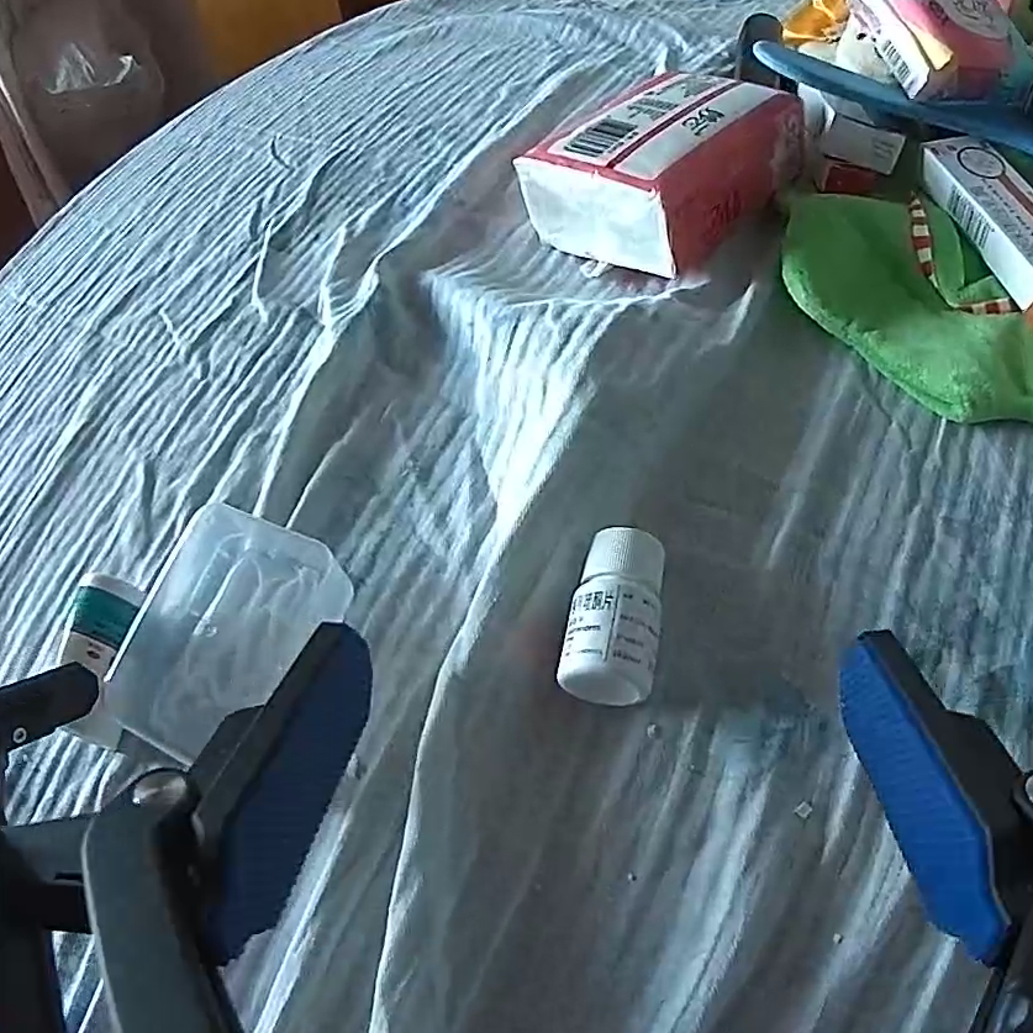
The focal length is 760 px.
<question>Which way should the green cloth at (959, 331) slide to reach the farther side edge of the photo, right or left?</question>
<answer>left</answer>
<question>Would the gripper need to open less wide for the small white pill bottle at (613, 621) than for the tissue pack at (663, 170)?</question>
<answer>yes</answer>
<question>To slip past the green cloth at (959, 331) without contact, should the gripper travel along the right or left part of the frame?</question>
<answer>left</answer>
